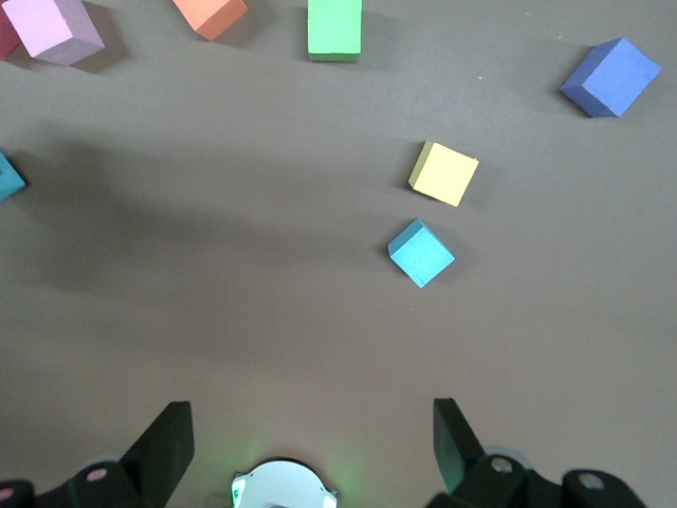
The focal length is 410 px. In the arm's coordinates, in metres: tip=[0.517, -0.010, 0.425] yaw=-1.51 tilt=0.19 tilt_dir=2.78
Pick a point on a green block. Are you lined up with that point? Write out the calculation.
Green block: at (334, 20)
Spot straight below the gripper: (354, 209)
Error right in the image ≈ -0.018 m
Error up in the image ≈ 0.225 m
Image right, in the arm's axes = (cos(yaw), sin(yaw)) = (cos(-1.51), sin(-1.51)) = (0.061, -0.998)
Image up, in the arm's axes = (-sin(yaw), cos(yaw)) = (0.998, 0.061)
Move = error right × image right + error up × image up = -0.018 × (0.061, -0.998) + 0.225 × (0.998, 0.061) = (0.223, 0.032) m
New position = tip + move = (0.517, -0.010) + (0.223, 0.032) = (0.740, 0.022) m
Length of the move = √(0.223² + 0.032²) = 0.225 m
Lined up (within 0.02 m)? 0.225 ≥ 0.02, so no
